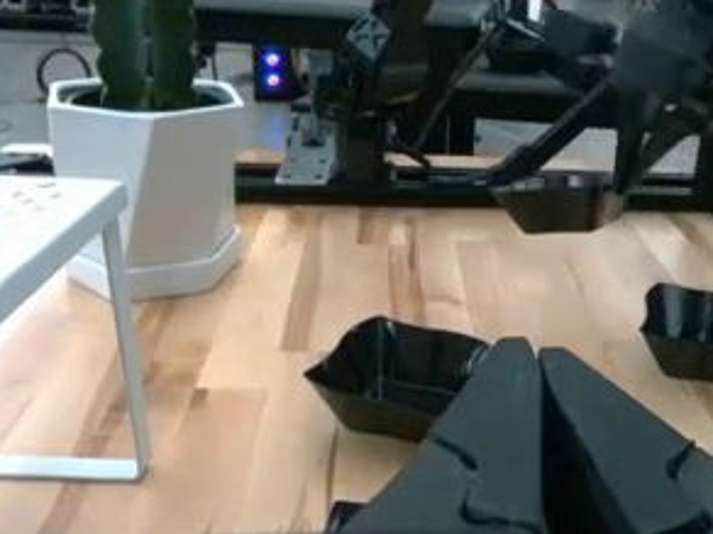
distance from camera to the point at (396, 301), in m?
Approximately 0.638 m.

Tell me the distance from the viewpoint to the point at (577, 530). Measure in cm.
Somewhere near 8.0 cm.

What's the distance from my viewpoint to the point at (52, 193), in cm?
That's 37.3 cm.

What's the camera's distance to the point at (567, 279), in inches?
26.3 in, roughly.

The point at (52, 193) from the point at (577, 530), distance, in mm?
~337 mm

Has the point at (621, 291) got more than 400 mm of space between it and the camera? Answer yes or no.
yes

